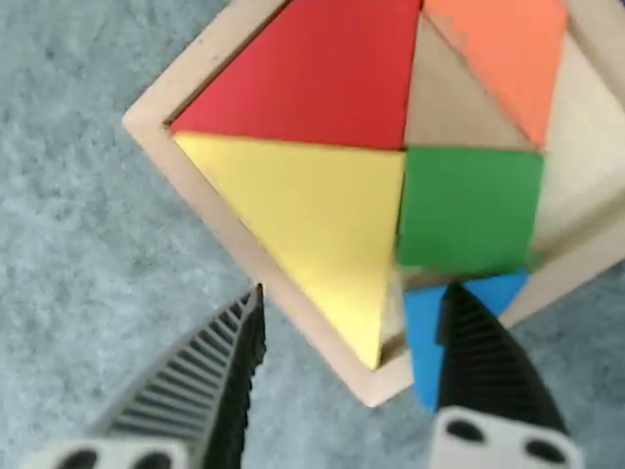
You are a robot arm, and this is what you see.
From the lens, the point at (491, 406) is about 82 millimeters away.
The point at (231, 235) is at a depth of 134 millimeters.
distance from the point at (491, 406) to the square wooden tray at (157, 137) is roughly 108 millimeters
